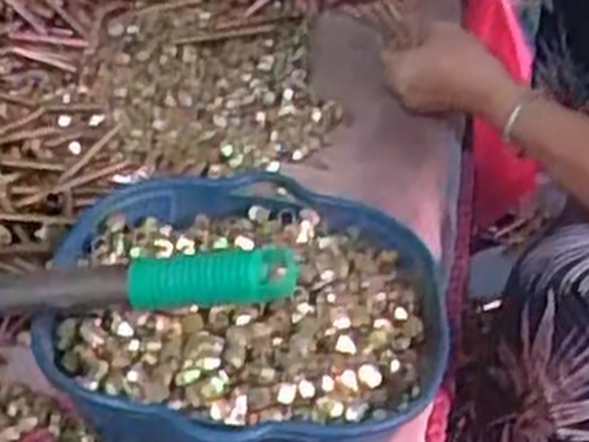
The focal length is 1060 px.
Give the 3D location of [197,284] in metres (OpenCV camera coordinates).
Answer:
(-0.048, 0.031, 0.520)

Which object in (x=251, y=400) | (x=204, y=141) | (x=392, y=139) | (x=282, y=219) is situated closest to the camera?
(x=251, y=400)

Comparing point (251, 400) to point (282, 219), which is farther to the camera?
point (282, 219)

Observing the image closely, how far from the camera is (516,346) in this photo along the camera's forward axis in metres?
0.81

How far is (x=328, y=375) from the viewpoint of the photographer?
1.887ft

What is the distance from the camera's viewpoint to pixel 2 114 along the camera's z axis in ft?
2.93

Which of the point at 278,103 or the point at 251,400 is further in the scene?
the point at 278,103

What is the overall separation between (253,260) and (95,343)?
0.12 meters

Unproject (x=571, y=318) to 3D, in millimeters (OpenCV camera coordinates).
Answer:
(204, 73, 794)

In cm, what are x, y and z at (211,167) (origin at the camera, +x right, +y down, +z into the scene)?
(-6.9, -4.4, 88.0)

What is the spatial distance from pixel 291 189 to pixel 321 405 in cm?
17.7

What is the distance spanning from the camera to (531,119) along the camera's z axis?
856 millimetres

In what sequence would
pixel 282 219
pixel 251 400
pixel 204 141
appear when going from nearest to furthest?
pixel 251 400 → pixel 282 219 → pixel 204 141

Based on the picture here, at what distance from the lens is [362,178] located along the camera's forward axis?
0.94 meters

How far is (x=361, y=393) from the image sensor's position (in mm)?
578

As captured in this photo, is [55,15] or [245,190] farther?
[55,15]

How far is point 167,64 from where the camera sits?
1.01m

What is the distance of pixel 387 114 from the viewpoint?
1.01 m

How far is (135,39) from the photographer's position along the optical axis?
1.07m

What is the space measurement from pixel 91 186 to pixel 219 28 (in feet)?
1.16

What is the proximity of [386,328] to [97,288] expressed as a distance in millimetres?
170

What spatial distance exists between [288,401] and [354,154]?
422 mm

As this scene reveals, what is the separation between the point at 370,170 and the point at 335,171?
50 millimetres
